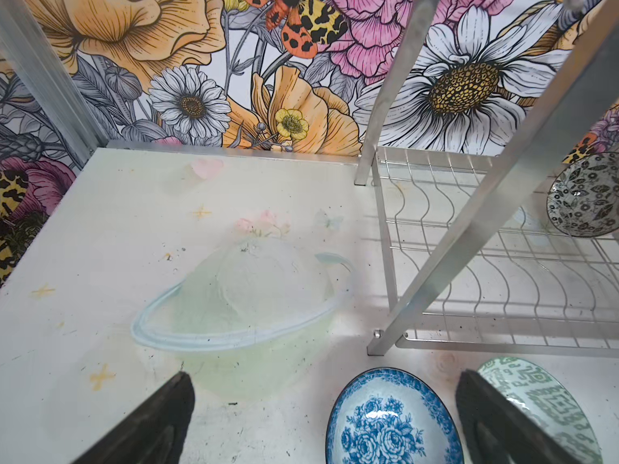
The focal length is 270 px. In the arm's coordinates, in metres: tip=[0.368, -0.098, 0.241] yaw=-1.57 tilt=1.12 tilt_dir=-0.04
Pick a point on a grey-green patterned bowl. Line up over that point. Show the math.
Grey-green patterned bowl: at (527, 385)
Where the gripper would land: (303, 436)
Gap right in the image: about 0.234 m
Gap up in the image: about 0.038 m
Image right, in the arm's axes = (cos(yaw), sin(yaw)) = (cos(-1.57), sin(-1.57)) = (0.001, -1.000)
Image up, in the arm's axes = (-sin(yaw), cos(yaw)) = (1.000, 0.001)
Move = gap right * image right + gap up * image up = 0.234 * (0.001, -1.000) + 0.038 * (1.000, 0.001) = (0.038, -0.234) m
Goal = tip + move = (0.368, -0.098) + (0.038, -0.234) = (0.406, -0.332) m
Distance to move = sqrt(0.038^2 + (-0.234)^2) = 0.237 m
Lined up to begin with (within 0.02 m)? 0.237 >= 0.02, so no
